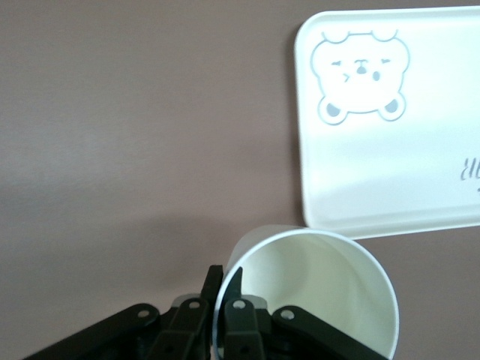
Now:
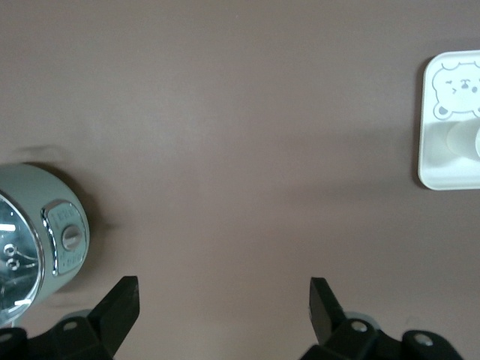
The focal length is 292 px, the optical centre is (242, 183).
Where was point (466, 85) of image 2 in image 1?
[363, 69]
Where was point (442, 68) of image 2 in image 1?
[323, 41]
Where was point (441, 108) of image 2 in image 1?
[329, 106]
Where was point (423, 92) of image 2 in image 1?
[298, 79]
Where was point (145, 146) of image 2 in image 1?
out of view
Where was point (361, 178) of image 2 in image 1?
[210, 229]
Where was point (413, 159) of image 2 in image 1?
[294, 191]
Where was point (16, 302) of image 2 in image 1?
out of view
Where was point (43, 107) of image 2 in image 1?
out of view
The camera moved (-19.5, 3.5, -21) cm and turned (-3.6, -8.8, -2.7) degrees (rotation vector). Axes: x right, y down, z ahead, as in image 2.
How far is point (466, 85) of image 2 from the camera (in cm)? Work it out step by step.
Match in image 1: (363, 69)
Lens distortion: small
Corrected for the turn = (363, 69) rotated by (3.6, 8.8, 2.7) degrees = (431, 44)
Shift in y = 44 - 85 = -41 px
Pixels from centre = 44 - 183 = -139 px
Depth = (focal length · move down - pixels from centre · move ahead) / shift = (292 · 3.5 - (-139) · (-21)) / (-41) = (1022 - 2919) / (-41) = -1897 / (-41) = 46.3 cm
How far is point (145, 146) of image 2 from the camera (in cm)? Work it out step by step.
Match in image 1: out of view, so can't triangulate
Depth by eye ≈ 51.9 cm
